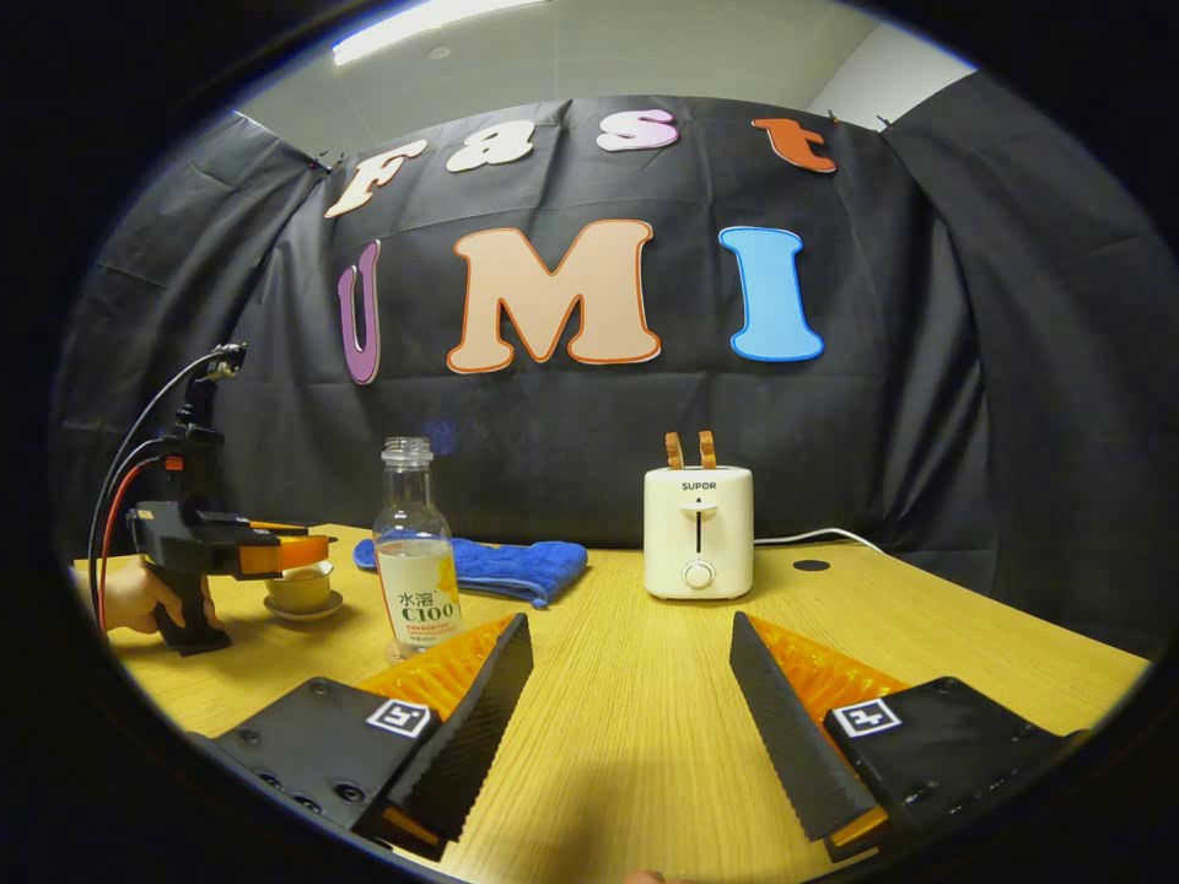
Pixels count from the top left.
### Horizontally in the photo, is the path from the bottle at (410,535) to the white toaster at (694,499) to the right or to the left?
Right

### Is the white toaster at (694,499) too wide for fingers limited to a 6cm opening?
Yep

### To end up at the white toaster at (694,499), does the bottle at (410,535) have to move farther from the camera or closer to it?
Farther

